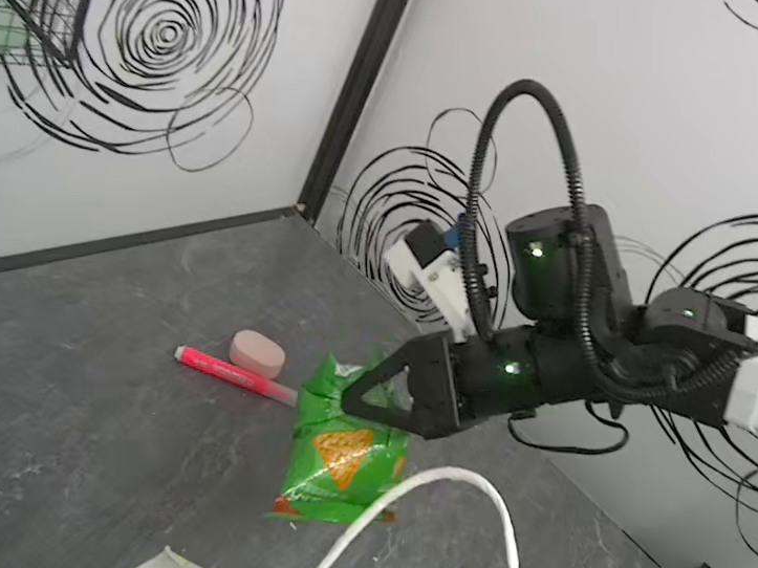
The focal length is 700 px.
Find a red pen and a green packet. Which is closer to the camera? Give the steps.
Red pen: at (191, 358), depth ≈ 72.8 cm
Green packet: at (344, 467), depth ≈ 52.2 cm
Comparison: 52.2 < 72.8
Closer: green packet
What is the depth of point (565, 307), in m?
0.471
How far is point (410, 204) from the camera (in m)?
1.036
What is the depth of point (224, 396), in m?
0.723
